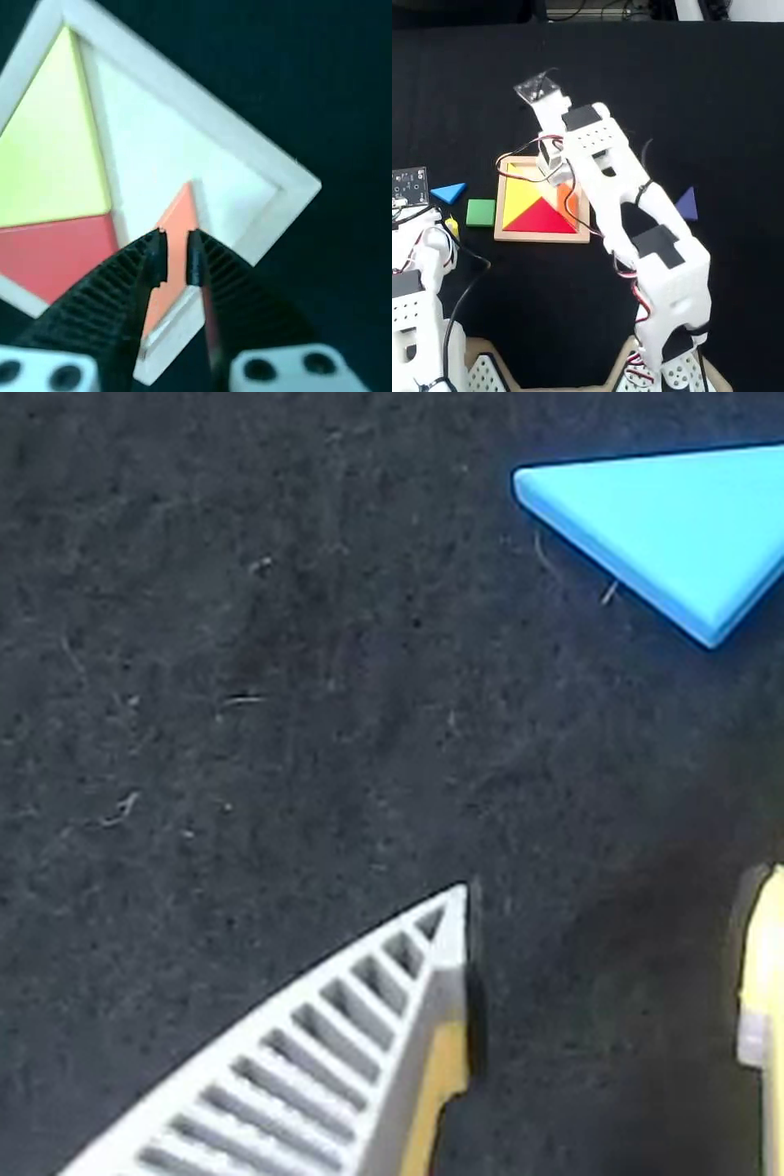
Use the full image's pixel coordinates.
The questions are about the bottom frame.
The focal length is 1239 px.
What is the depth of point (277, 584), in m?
0.170
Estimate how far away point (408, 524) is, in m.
0.171
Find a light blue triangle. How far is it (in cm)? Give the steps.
Position in the image: (711, 519)
Edges: (696, 452), (715, 648)
Apparent size = sqrt((715 - 696)**2 + (648 - 452)**2) = 197 px
Actual size ~ 2.6 cm
Depth = focal length * actual size / apparent size = 1239 * 2.6 / 197 = 16.4 cm
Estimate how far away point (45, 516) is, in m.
0.176
